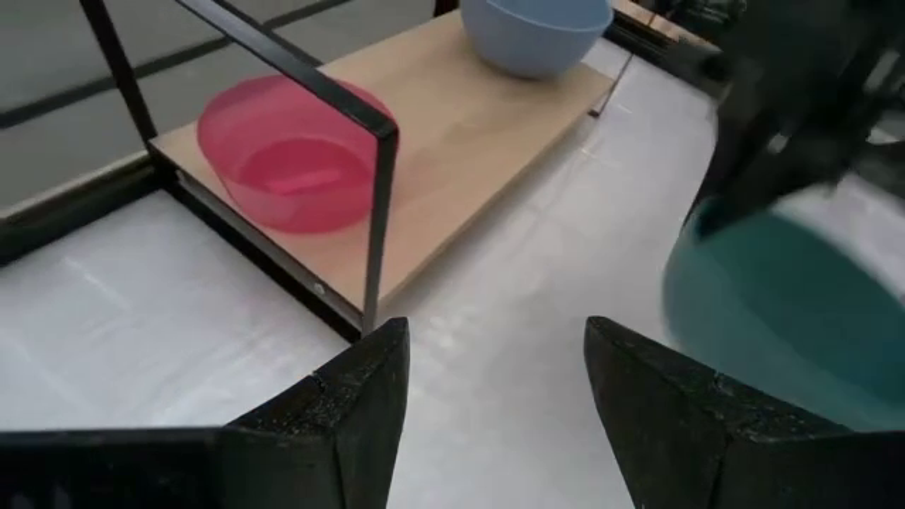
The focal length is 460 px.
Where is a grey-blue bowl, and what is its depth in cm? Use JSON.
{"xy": [532, 36], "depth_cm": 39.6}
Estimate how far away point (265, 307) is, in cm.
30.4
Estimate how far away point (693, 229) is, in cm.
27.2
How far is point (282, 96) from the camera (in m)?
0.316
